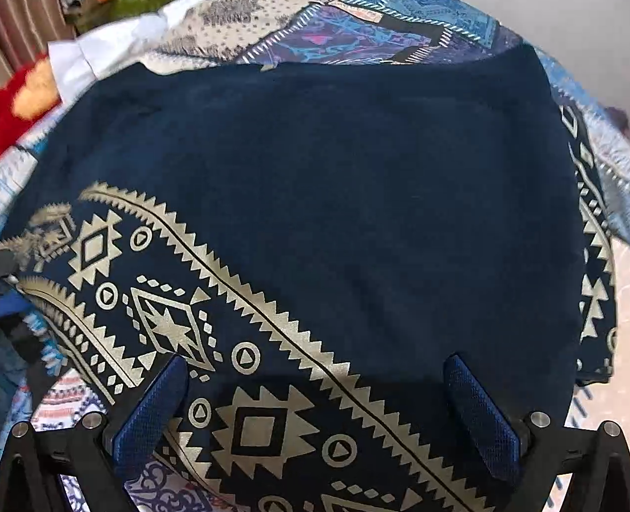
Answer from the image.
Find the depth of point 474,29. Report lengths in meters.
0.329

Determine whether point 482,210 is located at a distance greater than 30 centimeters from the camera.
No

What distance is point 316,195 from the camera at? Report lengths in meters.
0.132

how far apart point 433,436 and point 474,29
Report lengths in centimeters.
52.9

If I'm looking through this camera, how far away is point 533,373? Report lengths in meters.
0.089

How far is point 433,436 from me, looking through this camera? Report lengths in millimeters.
89

